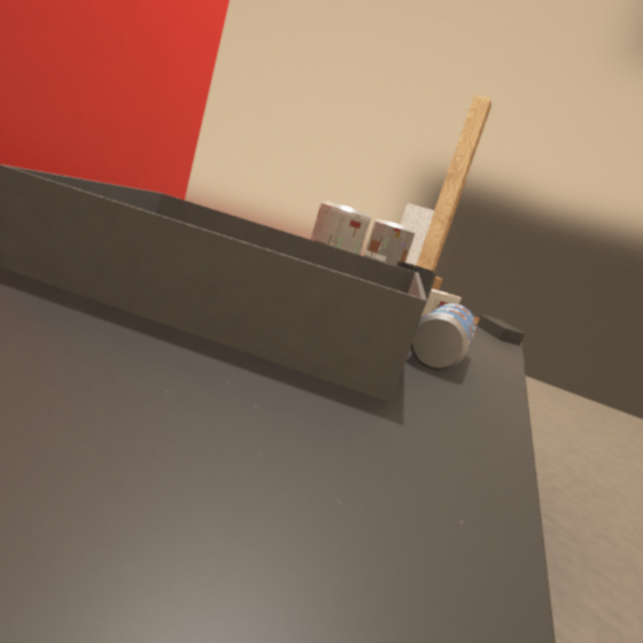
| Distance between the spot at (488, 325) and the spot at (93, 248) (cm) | 62.3 cm |
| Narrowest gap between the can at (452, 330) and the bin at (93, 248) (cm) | 0.6 cm |
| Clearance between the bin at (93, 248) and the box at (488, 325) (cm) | 25.7 cm |
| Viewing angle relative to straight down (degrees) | 77 degrees |
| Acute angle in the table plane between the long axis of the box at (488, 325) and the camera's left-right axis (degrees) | 84 degrees |
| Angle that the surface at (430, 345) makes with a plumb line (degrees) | 0 degrees |
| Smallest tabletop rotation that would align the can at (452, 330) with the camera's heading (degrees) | 18 degrees |
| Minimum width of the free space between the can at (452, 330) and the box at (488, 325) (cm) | 21.1 cm |
